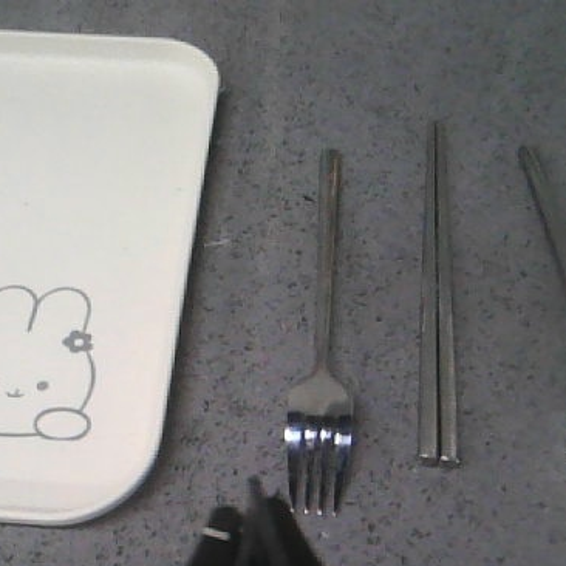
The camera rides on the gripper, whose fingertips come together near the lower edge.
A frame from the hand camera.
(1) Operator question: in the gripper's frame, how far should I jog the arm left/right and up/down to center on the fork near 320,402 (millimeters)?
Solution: right: 27, then down: 46
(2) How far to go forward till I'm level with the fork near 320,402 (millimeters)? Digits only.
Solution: 162
